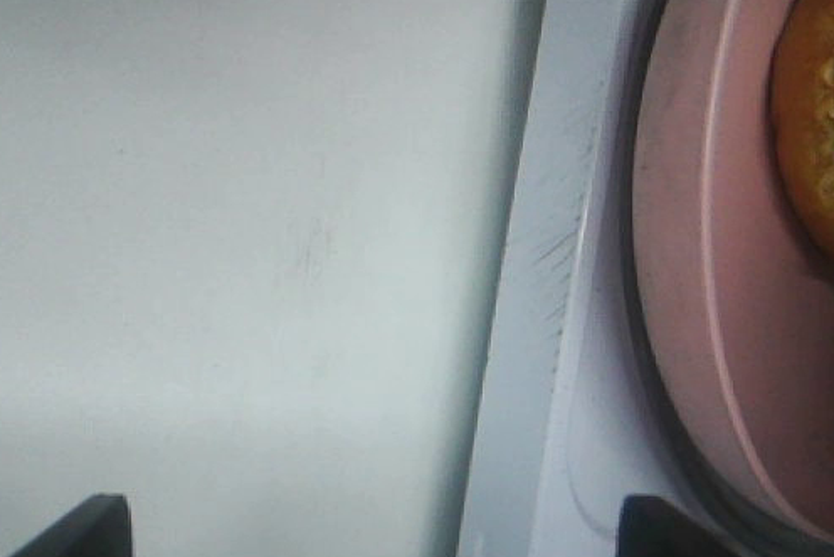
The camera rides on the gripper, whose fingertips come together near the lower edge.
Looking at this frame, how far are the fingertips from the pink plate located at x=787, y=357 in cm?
About 19.4 centimeters straight-line.
